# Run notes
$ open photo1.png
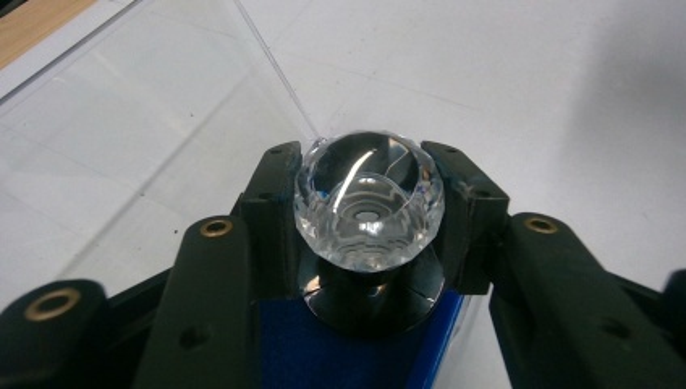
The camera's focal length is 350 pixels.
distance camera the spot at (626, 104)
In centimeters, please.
18.8
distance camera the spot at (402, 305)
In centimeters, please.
10.5
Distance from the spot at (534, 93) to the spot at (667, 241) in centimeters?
9.5
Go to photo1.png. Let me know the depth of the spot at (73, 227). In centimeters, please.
16.6
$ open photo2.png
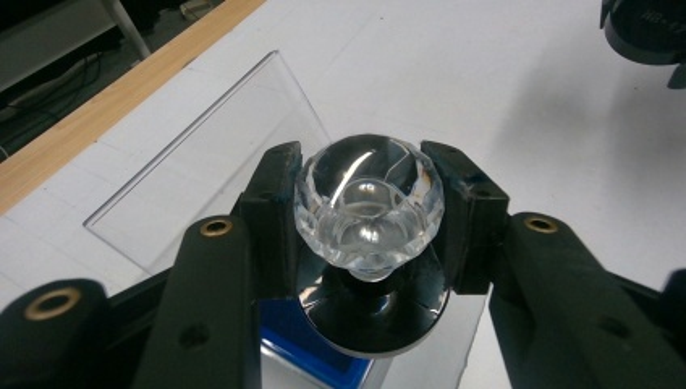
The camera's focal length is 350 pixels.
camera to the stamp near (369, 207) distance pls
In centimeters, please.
8.5
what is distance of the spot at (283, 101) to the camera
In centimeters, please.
22.3
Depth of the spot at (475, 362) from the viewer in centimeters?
18.0
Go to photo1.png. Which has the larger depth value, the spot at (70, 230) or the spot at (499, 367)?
spot at (70, 230)
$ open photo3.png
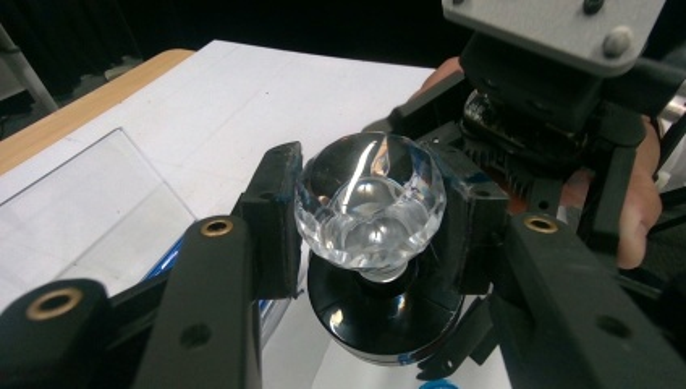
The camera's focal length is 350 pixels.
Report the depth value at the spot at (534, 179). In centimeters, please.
13.9
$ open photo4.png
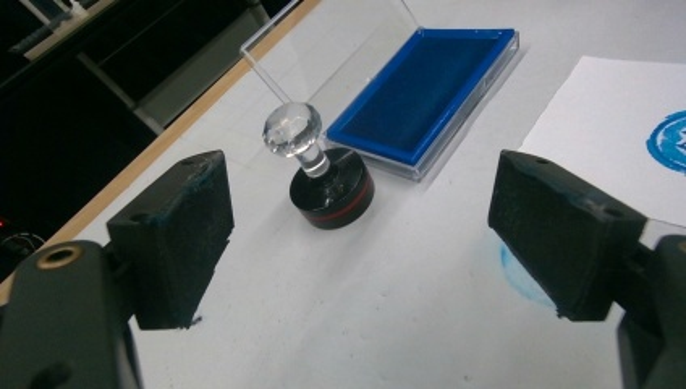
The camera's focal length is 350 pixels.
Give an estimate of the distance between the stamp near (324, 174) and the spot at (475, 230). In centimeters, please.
9.2
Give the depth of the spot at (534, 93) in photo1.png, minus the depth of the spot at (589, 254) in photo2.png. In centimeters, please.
12.8
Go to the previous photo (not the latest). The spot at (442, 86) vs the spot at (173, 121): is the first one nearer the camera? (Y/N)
Y
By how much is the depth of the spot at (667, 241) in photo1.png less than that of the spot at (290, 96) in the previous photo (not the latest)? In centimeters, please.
28.5
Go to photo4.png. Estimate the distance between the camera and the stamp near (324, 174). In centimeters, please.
21.4
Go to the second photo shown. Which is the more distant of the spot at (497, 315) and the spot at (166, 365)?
spot at (497, 315)
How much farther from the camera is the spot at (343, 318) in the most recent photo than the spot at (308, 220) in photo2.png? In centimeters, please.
9.9
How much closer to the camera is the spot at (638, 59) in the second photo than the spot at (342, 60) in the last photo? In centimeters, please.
17.3
